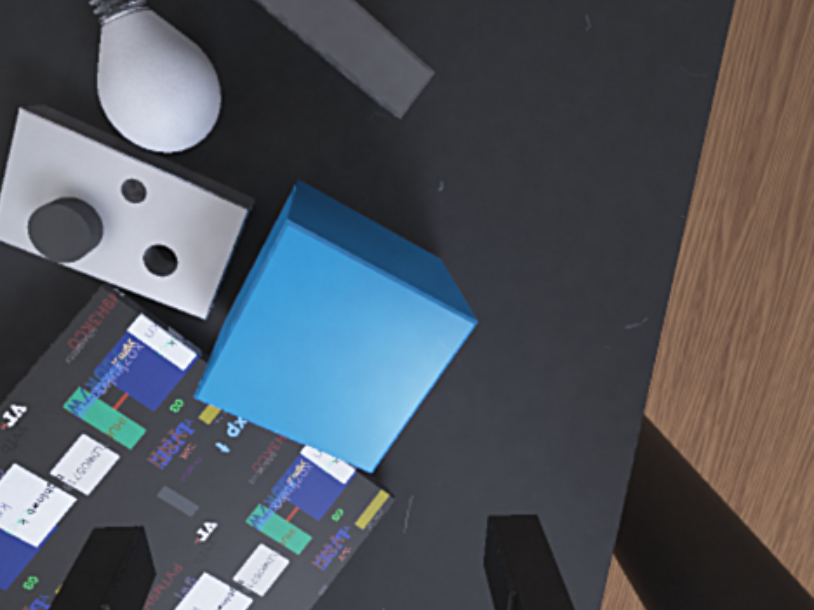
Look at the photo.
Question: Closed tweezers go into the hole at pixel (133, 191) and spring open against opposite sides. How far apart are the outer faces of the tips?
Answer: about 7 millimeters

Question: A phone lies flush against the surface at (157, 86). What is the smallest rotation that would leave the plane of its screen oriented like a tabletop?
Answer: about 14°

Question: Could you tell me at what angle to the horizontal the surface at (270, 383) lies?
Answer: about 0°

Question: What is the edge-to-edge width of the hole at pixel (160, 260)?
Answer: about 11 millimeters

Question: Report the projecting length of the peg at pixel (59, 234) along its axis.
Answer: about 10 millimeters

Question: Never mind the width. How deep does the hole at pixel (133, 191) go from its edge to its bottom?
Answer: about 13 millimeters

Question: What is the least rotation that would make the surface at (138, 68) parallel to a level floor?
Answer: about 22°

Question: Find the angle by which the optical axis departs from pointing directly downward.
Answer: about 23°

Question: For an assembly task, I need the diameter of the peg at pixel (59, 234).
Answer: about 17 millimeters

